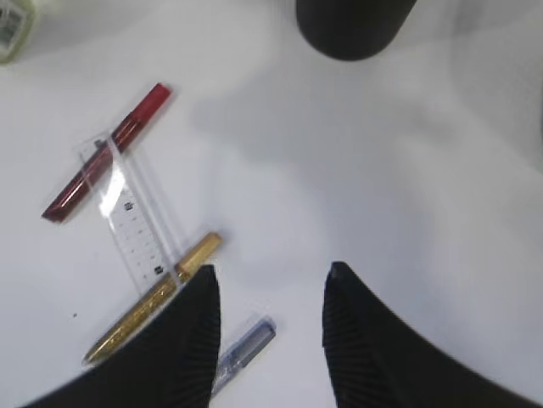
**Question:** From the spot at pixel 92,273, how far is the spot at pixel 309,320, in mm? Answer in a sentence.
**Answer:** The estimated distance from the spot at pixel 309,320 to the spot at pixel 92,273 is 162 millimetres.

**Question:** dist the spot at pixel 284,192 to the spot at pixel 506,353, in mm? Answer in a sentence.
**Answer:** The vector from the spot at pixel 284,192 to the spot at pixel 506,353 has a length of 188 millimetres.

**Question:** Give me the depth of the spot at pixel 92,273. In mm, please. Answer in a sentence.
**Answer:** The camera sees the spot at pixel 92,273 at a depth of 308 millimetres.

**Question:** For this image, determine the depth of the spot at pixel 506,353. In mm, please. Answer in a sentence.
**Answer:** The camera is separated from the spot at pixel 506,353 by 289 millimetres.

